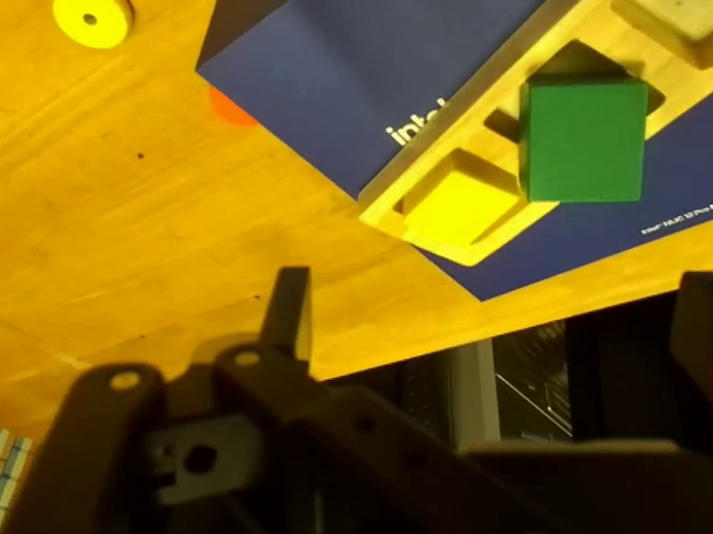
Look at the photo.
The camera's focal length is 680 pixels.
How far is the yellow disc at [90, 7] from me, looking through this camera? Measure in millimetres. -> 335 millimetres
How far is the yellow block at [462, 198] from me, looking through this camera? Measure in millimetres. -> 234 millimetres
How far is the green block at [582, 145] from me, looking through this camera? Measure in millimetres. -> 191 millimetres
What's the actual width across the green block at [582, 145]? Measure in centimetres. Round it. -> 3 centimetres
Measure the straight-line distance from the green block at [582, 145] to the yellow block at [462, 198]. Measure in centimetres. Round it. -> 5 centimetres
